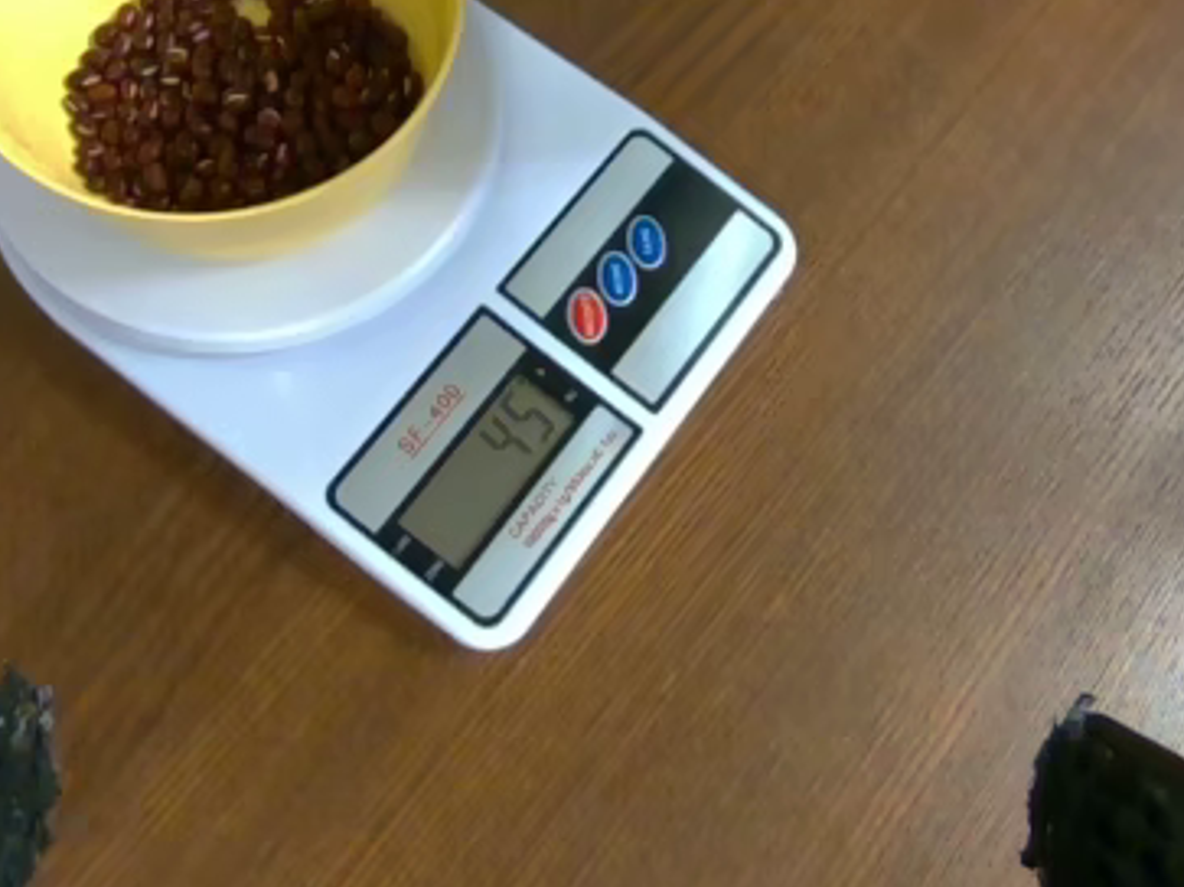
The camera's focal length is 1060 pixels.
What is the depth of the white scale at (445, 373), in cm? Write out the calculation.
Actual size ≈ 15.2 cm
Edges: (209, 442), (523, 34)
Apparent size = √((523 − 209)² + (442 − 34)²) = 515 px
Depth = focal length × actual size ÷ apparent size = 1060 × 15.2 ÷ 515 = 31.3 cm
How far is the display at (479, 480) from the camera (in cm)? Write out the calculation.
Actual size ≈ 5.1 cm
Edges: (427, 547), (546, 396)
Apparent size = √((546 − 427)² + (547 − 396)²) = 192 px
Depth = focal length × actual size ÷ apparent size = 1060 × 5.1 ÷ 192 = 28.2 cm
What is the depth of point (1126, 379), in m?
0.322
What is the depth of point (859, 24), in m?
0.358
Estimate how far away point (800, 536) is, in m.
0.300
